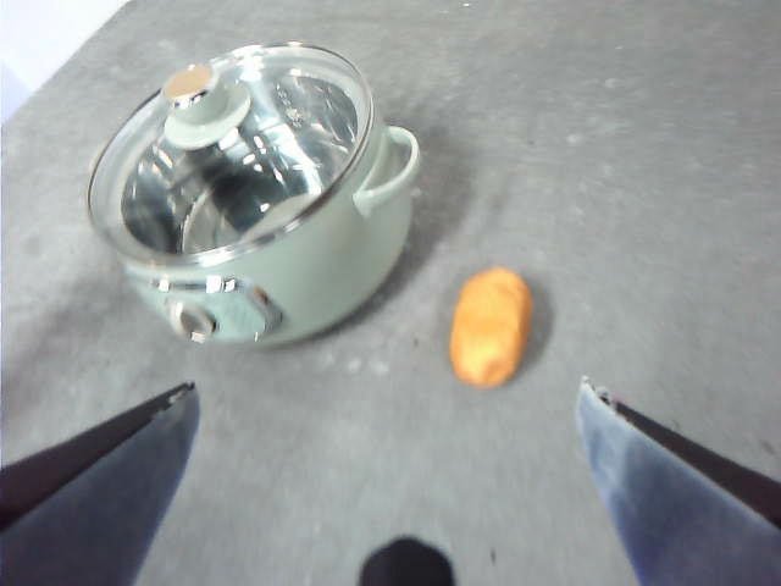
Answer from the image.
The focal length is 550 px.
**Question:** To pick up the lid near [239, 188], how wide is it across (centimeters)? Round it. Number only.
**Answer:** 14

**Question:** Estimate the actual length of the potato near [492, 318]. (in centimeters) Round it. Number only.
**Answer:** 9

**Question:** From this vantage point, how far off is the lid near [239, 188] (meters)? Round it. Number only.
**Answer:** 0.54

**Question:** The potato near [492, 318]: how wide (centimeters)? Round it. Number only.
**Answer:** 5

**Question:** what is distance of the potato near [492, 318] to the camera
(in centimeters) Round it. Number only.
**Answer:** 39

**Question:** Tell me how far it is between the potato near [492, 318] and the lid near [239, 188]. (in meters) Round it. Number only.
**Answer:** 0.30

